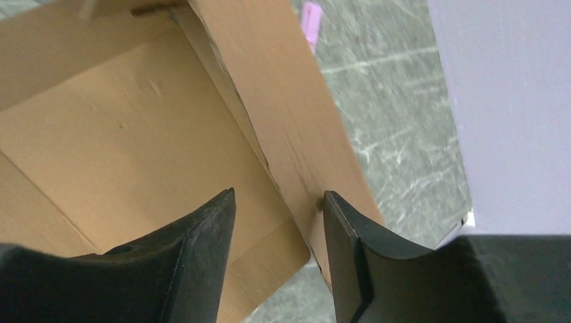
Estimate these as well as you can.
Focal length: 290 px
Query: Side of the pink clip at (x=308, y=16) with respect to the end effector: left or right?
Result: Should be right.
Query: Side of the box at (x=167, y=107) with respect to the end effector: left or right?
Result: Should be left.
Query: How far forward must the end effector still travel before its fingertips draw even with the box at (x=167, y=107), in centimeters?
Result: Approx. 14.4 cm.
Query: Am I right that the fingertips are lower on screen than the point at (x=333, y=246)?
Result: No.
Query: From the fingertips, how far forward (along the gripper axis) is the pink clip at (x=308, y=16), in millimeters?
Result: Still 255 mm.
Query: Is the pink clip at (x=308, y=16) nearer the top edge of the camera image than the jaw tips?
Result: Yes.
